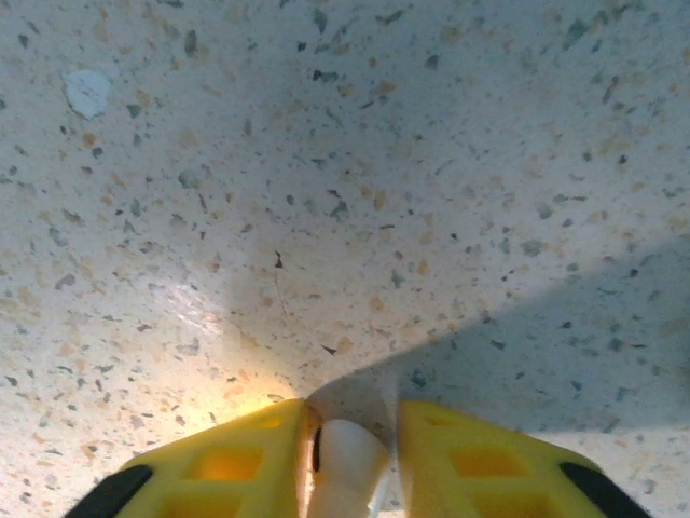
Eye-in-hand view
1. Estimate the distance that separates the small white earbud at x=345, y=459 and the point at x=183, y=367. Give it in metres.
Somewhere around 0.04 m.
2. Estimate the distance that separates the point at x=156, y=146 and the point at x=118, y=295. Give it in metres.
Somewhere around 0.03 m.
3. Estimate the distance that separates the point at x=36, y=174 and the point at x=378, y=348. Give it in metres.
Somewhere around 0.07 m.
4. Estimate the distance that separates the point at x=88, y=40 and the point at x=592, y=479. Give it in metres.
Somewhere around 0.10 m.
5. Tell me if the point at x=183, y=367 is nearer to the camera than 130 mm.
Yes.
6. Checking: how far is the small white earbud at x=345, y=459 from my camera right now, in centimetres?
About 9 cm.
